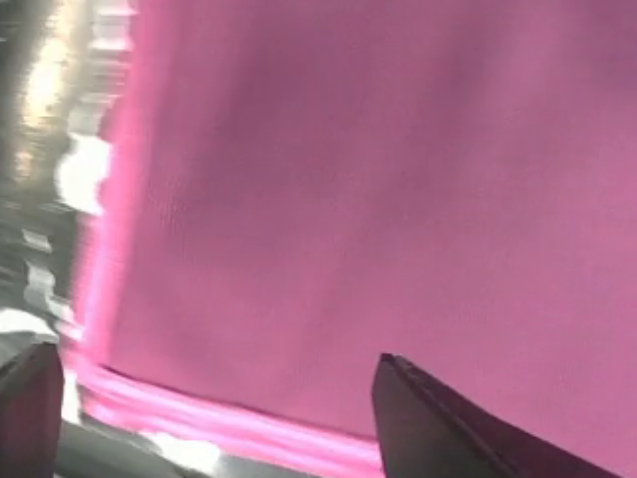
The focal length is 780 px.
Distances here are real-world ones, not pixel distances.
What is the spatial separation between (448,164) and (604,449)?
0.09 m

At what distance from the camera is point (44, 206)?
18.5cm

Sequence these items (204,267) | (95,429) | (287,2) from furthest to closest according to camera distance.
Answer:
(95,429), (204,267), (287,2)

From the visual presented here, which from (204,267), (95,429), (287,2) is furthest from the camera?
(95,429)

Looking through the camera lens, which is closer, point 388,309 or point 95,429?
point 388,309

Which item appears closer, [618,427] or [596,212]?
[596,212]

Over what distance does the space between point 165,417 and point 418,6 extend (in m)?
0.12

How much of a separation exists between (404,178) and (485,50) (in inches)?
1.25

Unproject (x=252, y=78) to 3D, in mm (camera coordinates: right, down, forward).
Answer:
(-15, -35, 168)

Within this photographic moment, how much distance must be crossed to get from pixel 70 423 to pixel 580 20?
16.5 cm

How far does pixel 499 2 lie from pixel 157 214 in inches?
3.41

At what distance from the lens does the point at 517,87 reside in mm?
169

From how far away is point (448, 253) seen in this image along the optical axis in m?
0.19

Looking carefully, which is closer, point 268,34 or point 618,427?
point 268,34

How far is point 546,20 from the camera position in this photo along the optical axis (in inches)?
6.42

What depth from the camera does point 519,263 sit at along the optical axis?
0.614 feet

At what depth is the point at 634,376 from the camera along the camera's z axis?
0.20 m

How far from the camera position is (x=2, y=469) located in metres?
0.11

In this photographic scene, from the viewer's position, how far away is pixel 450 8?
6.37 inches

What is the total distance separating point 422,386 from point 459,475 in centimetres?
2.7

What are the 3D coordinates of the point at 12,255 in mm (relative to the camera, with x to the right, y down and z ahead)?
(-78, 4, 190)

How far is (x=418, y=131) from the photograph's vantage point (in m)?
0.17

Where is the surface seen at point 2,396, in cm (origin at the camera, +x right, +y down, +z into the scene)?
(-4.8, 2.4, 11.2)
